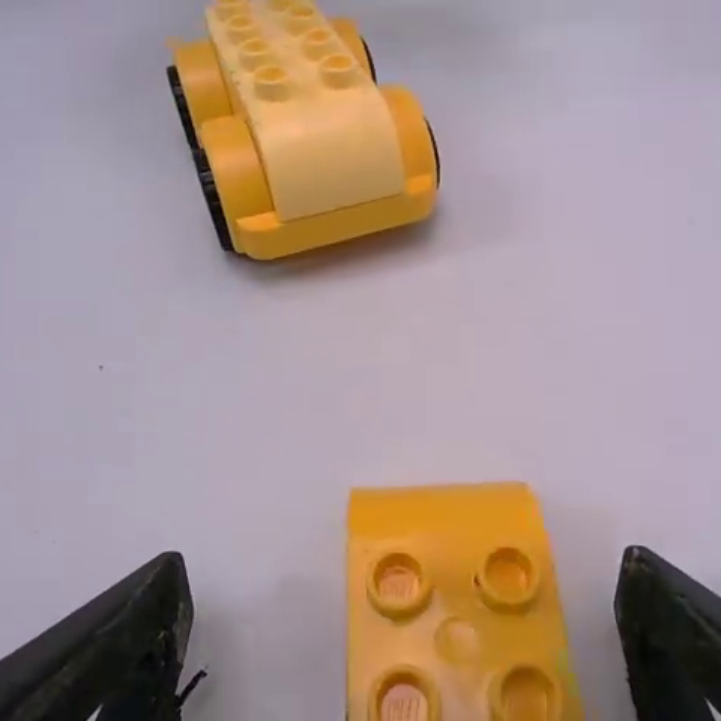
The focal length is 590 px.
With respect to the fingers, the black wheel at <170, 71> is located on the left.
The approach depth from the fingertips to the black wheel at <170, 71> is about 118 millimeters.
Judging by the wrist camera, the tool tip reaches alignment with the black wheel at <170, 71> by moving up.
